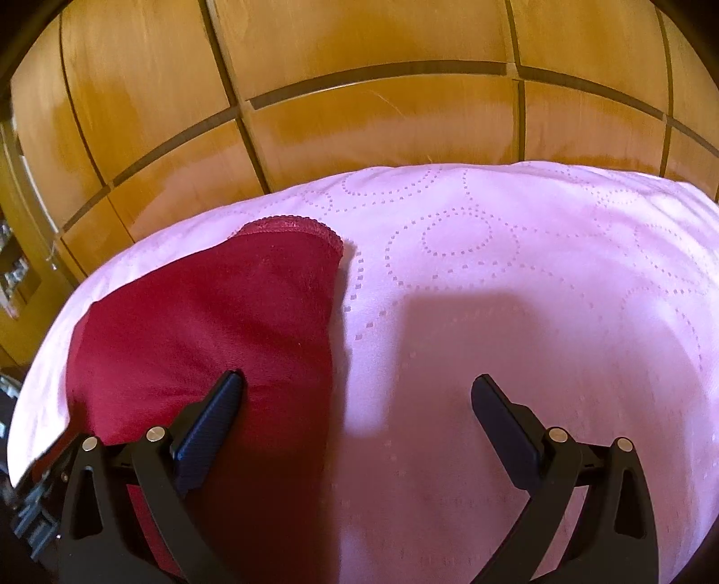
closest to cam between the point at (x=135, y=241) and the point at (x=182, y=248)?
The point at (x=182, y=248).
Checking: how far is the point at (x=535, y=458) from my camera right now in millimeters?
60 mm.
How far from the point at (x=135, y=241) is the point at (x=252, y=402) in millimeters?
548 mm.
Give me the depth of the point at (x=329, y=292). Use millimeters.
169 mm.
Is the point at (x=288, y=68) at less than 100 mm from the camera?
No.
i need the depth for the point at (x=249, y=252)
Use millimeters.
156 mm.
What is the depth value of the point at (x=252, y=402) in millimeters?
101 mm.
